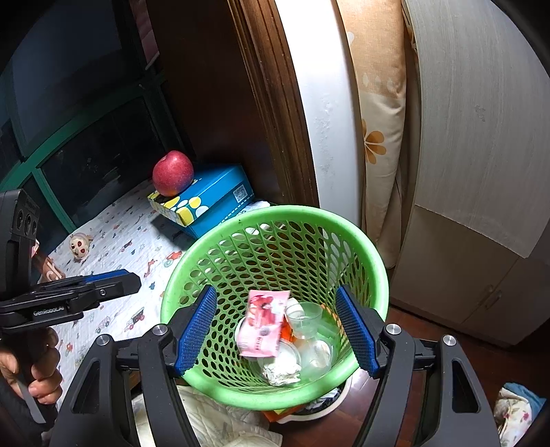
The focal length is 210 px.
Depth order question: does the sheet seen at x=113, y=240 come after the pink wrapper seen at x=262, y=324 going away from the camera? (yes/no) Yes
Say the depth of the tissue box seen at x=206, y=198. Answer in a sentence. The tissue box seen at x=206, y=198 is at a depth of 35.1 cm.
Out of the point at x=374, y=354 and the apple seen at x=172, y=173, which is closer in? Answer in a sentence. Of the point at x=374, y=354 and the apple seen at x=172, y=173, nearest the camera position is the point at x=374, y=354.
